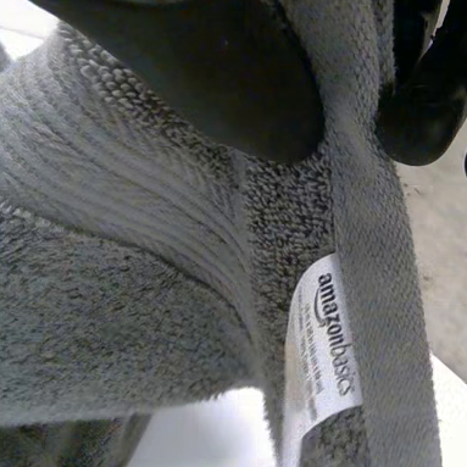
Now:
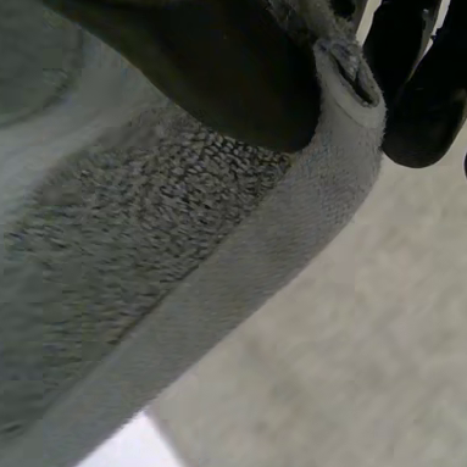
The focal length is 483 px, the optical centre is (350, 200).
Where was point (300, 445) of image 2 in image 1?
out of view
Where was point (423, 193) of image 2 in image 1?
out of view
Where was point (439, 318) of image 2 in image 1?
out of view
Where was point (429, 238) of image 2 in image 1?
out of view
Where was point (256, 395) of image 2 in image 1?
out of view
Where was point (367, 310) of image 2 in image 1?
out of view
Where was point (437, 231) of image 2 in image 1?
out of view
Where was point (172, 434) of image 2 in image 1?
out of view
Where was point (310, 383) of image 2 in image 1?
out of view
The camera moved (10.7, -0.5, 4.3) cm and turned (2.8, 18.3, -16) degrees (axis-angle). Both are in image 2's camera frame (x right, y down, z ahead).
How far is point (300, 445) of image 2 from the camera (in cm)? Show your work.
In image 1: out of view, so can't triangulate
Depth ≈ 57.3 cm
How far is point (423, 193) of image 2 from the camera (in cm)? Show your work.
In image 1: out of view, so can't triangulate
Depth ≈ 58.0 cm
